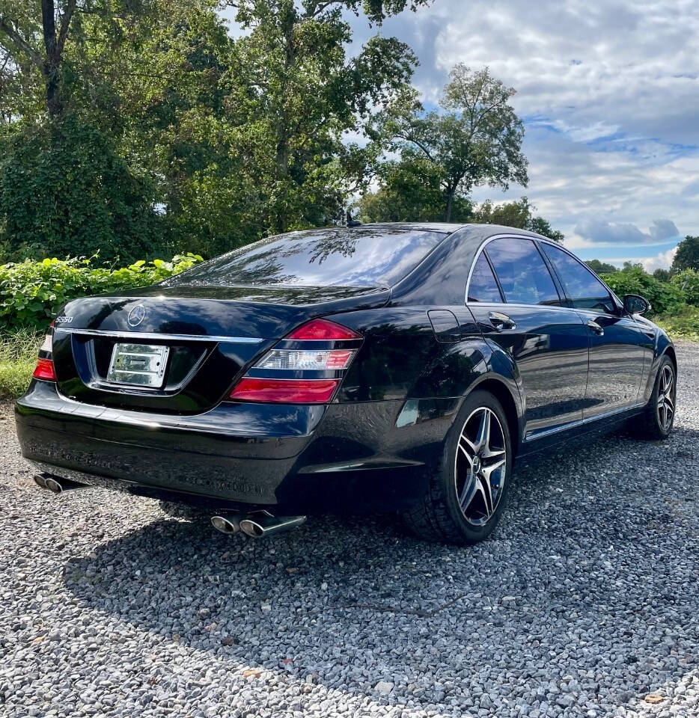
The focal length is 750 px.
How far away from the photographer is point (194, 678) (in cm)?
241

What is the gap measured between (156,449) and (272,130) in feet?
86.6

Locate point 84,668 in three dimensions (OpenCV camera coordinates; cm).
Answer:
(-87, 101, 246)

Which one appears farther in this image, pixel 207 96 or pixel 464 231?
pixel 207 96

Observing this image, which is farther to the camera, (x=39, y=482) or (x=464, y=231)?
(x=464, y=231)

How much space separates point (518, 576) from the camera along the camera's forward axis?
328 cm

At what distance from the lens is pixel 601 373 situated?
4965 mm

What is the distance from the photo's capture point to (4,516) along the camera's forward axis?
3.94 meters

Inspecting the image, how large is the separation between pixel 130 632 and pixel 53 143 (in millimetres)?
23947

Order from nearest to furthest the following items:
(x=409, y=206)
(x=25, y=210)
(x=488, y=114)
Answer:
(x=25, y=210)
(x=409, y=206)
(x=488, y=114)

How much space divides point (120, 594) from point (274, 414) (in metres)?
1.01

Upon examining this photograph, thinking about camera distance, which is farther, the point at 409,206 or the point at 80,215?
the point at 409,206

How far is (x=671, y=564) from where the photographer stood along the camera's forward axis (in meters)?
3.47

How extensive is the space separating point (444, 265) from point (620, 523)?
5.59 feet

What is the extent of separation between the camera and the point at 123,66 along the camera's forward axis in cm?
2581

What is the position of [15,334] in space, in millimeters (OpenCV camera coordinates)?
(-3720, -271, 8391)

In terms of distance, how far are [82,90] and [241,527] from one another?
973 inches

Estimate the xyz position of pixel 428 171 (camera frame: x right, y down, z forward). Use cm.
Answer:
(379, -900, 3619)

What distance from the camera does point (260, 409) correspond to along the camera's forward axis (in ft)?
9.09

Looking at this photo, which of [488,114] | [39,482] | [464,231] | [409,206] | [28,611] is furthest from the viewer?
[488,114]

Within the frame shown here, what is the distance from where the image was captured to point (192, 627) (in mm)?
2760

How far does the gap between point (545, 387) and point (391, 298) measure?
1.44 metres

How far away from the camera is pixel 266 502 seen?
109 inches
